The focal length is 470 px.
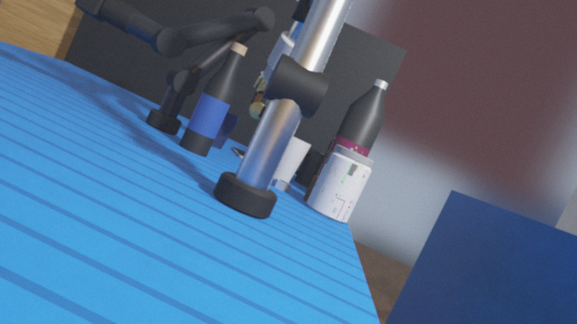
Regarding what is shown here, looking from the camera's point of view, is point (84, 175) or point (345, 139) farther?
point (345, 139)

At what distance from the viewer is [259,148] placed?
0.609m

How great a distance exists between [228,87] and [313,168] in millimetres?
411

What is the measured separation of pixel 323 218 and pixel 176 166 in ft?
0.970

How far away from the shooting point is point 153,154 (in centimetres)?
71.8

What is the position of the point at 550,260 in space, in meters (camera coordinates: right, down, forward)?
(0.481, 0.181, 0.864)

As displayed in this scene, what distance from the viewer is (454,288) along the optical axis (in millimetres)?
1219

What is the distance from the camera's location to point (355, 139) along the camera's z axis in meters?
1.054

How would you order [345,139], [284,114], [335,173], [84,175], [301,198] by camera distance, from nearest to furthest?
[84,175] < [284,114] < [335,173] < [301,198] < [345,139]

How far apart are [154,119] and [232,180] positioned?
0.479 m

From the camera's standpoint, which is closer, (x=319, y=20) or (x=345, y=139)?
(x=319, y=20)

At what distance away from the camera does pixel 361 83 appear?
160.1cm

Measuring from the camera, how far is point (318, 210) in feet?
2.900

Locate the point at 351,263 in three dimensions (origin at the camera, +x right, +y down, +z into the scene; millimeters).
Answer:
(81, 131, 607)

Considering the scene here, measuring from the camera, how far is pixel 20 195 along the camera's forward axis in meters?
0.336

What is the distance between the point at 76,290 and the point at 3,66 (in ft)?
2.661

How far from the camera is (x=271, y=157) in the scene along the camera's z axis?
24.05 inches
